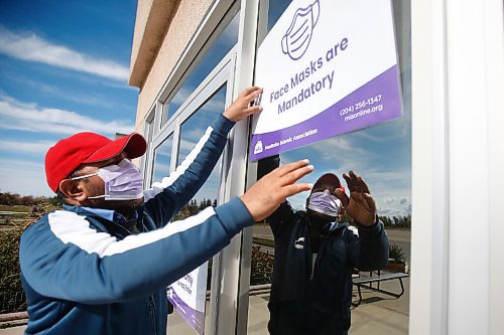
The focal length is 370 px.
the white face mask located at (x=119, y=181) depth estimate (inches): 37.4
larger by longest dimension, the white face mask located at (x=119, y=181) vs the red baseball cap located at (x=87, y=153): red baseball cap
